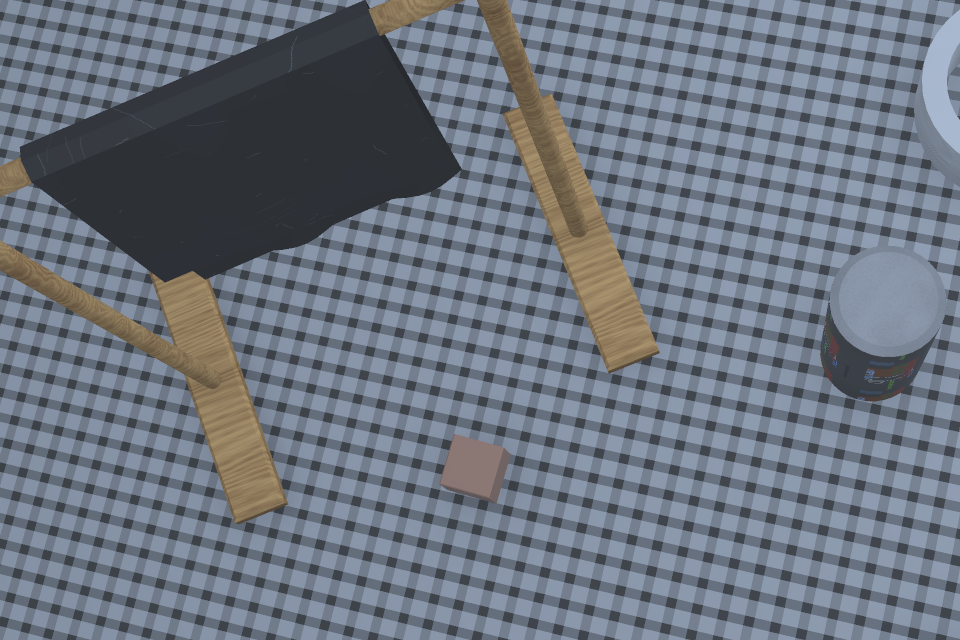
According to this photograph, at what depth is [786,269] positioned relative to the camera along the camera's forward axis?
3.129 feet

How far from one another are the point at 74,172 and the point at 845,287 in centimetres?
36.4

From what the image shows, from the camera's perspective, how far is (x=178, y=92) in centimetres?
62.7

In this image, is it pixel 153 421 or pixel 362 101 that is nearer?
pixel 362 101

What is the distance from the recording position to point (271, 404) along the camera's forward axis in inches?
38.69

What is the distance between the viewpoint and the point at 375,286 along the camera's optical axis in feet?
3.241

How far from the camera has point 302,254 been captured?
3.276 ft

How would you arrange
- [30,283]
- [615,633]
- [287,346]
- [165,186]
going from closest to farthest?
[165,186]
[30,283]
[615,633]
[287,346]

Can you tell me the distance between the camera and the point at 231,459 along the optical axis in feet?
3.173

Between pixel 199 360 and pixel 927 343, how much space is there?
40.4 centimetres

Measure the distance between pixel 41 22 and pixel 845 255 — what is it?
1.629 feet

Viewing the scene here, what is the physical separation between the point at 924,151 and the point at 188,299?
0.418 meters

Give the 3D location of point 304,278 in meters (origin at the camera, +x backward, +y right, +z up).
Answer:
(-0.995, -0.100, 0.024)

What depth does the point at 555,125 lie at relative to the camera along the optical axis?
3.211 ft

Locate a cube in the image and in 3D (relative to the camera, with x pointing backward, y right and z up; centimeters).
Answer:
[475, 468], at (-92.9, -0.2, -7.9)

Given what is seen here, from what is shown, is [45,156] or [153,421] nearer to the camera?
[45,156]

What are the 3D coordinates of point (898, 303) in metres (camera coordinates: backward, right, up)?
(-0.807, 0.193, 0.008)

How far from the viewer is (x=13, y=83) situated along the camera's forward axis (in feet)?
3.443
